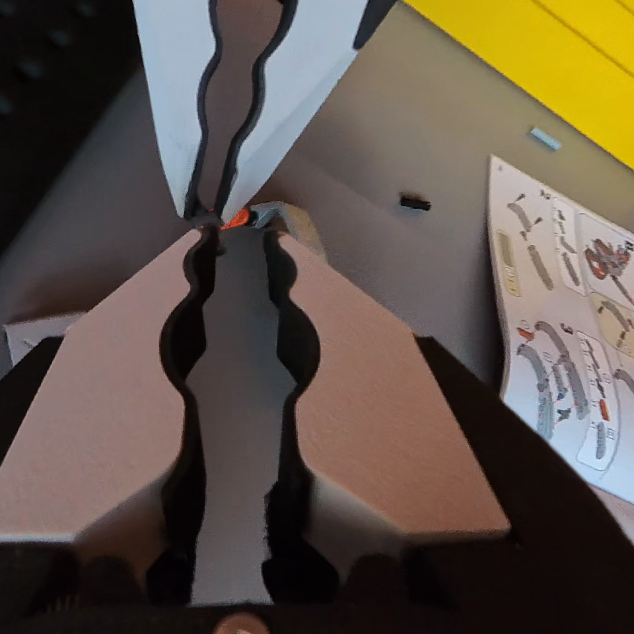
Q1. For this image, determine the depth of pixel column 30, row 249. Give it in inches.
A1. Pixel column 30, row 249 sits about 7.1 inches away.

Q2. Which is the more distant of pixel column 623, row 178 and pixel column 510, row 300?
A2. Pixel column 623, row 178, I'd say.

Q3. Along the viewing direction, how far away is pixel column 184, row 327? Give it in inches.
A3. Close to 3.9 inches.

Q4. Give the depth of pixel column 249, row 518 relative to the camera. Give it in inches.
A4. It's about 7.5 inches away.

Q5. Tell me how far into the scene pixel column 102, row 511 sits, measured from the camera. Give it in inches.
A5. Pixel column 102, row 511 sits about 2.6 inches away.

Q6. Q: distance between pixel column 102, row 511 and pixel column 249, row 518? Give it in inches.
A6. I'd say 5.3 inches.

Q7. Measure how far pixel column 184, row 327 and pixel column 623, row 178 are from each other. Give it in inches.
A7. About 15.9 inches apart.

